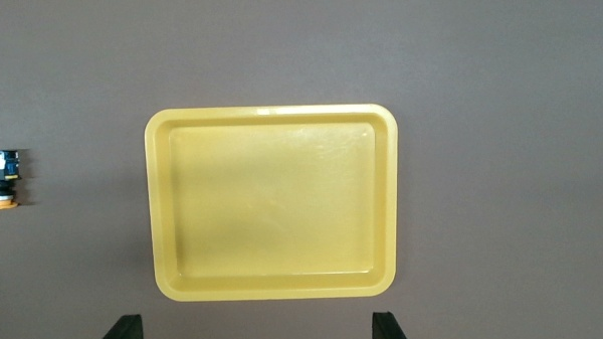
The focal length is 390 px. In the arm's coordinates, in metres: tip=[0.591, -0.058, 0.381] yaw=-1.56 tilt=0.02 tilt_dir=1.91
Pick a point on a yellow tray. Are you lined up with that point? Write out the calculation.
Yellow tray: at (161, 206)
Where the gripper would land: (278, 187)
Gap right in the image ≈ -0.157 m
Gap up in the image ≈ -0.020 m
Image right, in the arm's axes = (cos(yaw), sin(yaw)) = (cos(-1.56), sin(-1.56)) = (0.011, -1.000)
Image up, in the arm's axes = (-sin(yaw), cos(yaw)) = (1.000, 0.011)
Move = gap right × image right + gap up × image up = -0.157 × (0.011, -1.000) + (-0.020) × (1.000, 0.011) = (-0.022, 0.157) m
Goal = tip + move = (0.591, -0.058) + (-0.022, 0.157) = (0.569, 0.099) m
Length of the move = √((-0.022)² + 0.157²) = 0.159 m
Lined up (within 0.02 m)? 0.159 ≥ 0.02, so no
